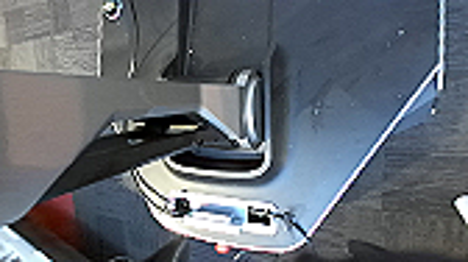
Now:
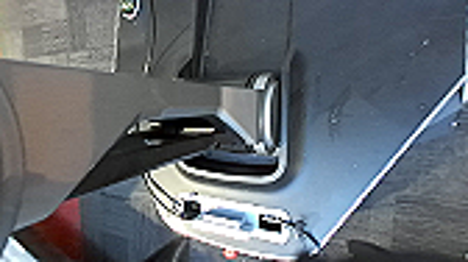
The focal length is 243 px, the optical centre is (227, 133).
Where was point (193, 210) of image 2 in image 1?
[184, 207]
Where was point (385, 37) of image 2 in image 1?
[362, 29]
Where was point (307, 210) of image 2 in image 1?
[294, 202]
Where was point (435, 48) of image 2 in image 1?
[410, 38]
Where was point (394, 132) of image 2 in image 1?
[373, 121]
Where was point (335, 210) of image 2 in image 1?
[321, 200]
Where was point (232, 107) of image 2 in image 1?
[213, 104]
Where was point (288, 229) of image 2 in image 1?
[276, 221]
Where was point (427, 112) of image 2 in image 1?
[405, 100]
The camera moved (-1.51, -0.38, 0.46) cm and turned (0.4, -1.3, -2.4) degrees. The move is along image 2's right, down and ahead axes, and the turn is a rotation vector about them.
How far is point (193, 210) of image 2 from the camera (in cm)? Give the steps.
Match in image 1: (184, 207)
Lens distortion: small
Corrected for the turn = (184, 207) rotated by (-0.4, 1.3, 2.4) degrees = (186, 207)
Disparity in x = 186 - 193 = -7 px, too small to triangulate
Estimated depth ≈ 48.1 cm
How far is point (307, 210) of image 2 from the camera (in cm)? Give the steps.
Match in image 1: (294, 202)
Lens distortion: small
Corrected for the turn = (294, 202) rotated by (-0.4, 1.3, 2.4) degrees = (297, 207)
Disparity in x = 297 - 307 = -10 px
Pixels from centre = 297 - 227 = 70 px
Depth = (focal length · move right - pixels from centre · move ahead) / disparity = (243 · (-1.51) - 70 · 0.46) / (-10) = (-366.93 - 32.2) / (-10) = -399.13 / (-10) = 39.9 cm
